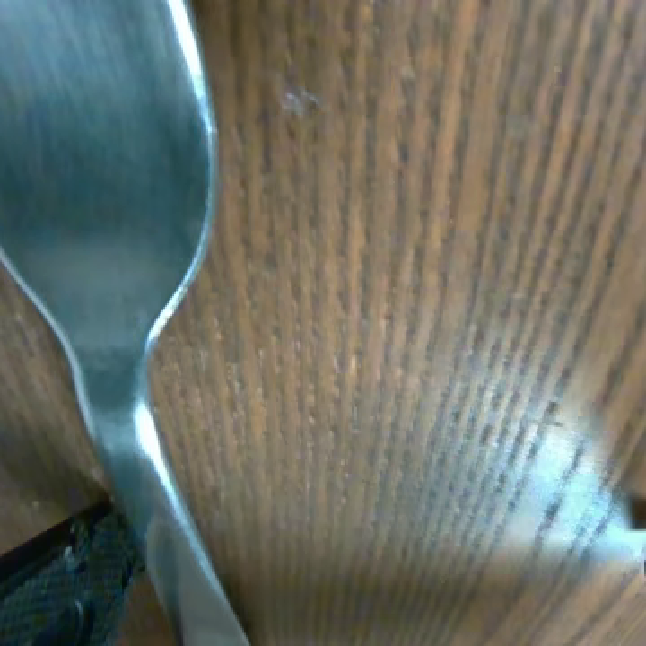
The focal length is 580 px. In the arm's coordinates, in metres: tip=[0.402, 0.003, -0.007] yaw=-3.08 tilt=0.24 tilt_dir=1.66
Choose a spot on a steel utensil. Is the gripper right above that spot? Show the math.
Steel utensil: at (88, 200)
Where the gripper would land: (384, 519)
Offset right in the picture ≈ -0.030 m
Offset up in the picture ≈ 0.059 m
Picture right, in the arm's axes = (cos(yaw), sin(yaw)) = (cos(-3.08), sin(-3.08)) = (-0.998, -0.062)
Picture up, in the arm's axes = (-sin(yaw), cos(yaw)) = (0.062, -0.998)
Move = offset right × picture right + offset up × picture up = -0.030 × (-0.998, -0.062) + 0.059 × (0.062, -0.998) = (0.034, -0.057) m
New position = tip + move = (0.402, 0.003) + (0.034, -0.057) = (0.436, -0.054) m
Distance to move = √(0.034² + (-0.057)²) = 0.066 m
Lined up (within 0.02 m)? 0.066 ≥ 0.02, so no
